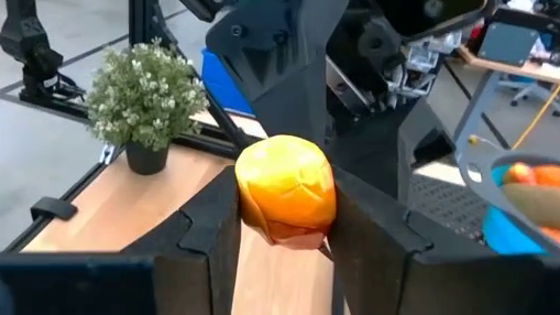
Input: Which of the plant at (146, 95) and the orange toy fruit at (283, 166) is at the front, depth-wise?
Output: the orange toy fruit
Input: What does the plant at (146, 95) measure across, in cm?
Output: 17.4 cm
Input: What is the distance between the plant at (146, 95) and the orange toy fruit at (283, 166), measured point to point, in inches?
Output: 17.5 in
